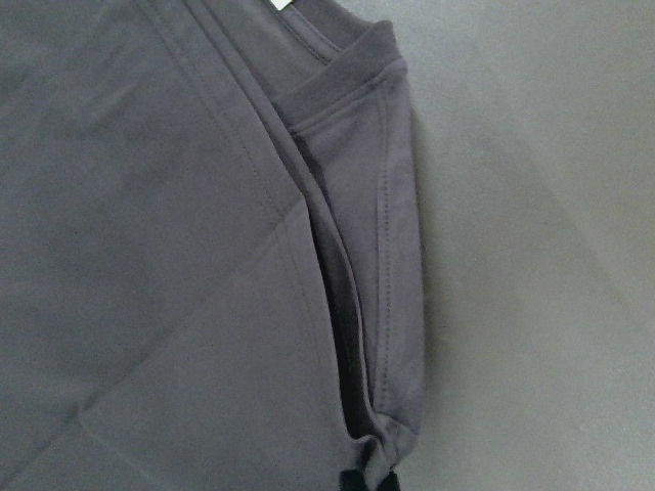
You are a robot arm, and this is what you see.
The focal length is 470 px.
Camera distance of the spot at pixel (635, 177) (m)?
0.193 m
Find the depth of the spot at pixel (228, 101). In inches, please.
9.7 in
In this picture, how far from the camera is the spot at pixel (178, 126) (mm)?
256 mm
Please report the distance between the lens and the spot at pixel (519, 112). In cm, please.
20.2 cm
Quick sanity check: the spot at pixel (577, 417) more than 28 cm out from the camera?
no
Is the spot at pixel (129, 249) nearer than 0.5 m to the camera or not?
yes
